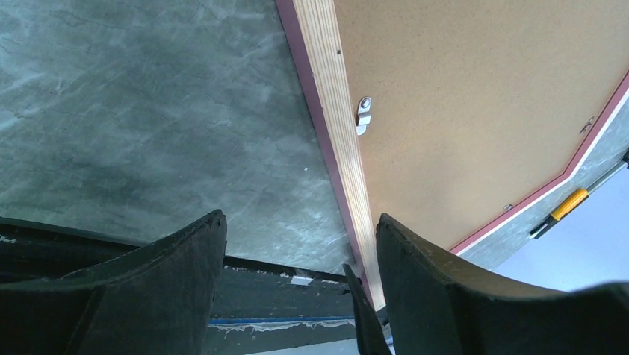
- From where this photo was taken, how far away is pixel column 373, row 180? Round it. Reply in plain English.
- From where the picture was taken, pixel column 373, row 180 is about 22 cm away.
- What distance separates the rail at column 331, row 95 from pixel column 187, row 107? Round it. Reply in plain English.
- From the rail at column 331, row 95 to pixel column 187, row 107 it is 6 cm.
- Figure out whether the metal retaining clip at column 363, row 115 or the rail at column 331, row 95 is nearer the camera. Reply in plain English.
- Depth-wise, of the rail at column 331, row 95 and the metal retaining clip at column 363, row 115, the nearer is the rail.
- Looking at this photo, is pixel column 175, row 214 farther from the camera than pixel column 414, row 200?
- No
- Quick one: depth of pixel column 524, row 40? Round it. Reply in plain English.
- In this image, the depth of pixel column 524, row 40 is roughly 20 cm.
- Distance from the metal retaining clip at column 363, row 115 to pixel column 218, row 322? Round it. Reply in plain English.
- The straight-line distance between pixel column 218, row 322 and the metal retaining clip at column 363, row 115 is 20 cm.
